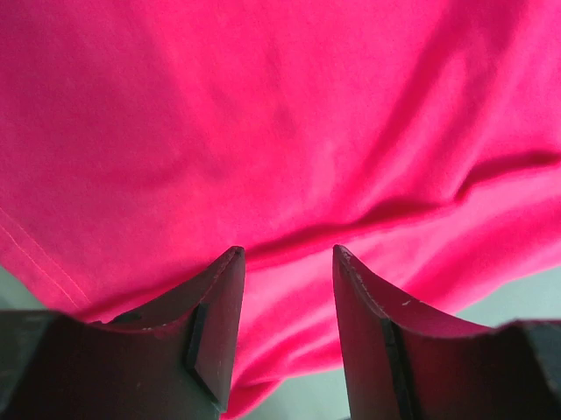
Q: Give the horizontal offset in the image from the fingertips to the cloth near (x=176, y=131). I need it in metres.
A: 0.048 meters to the left
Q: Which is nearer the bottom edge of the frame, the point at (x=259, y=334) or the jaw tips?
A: the point at (x=259, y=334)
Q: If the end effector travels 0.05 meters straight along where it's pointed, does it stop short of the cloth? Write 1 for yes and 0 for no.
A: 0
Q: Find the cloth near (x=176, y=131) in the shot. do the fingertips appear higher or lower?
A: lower
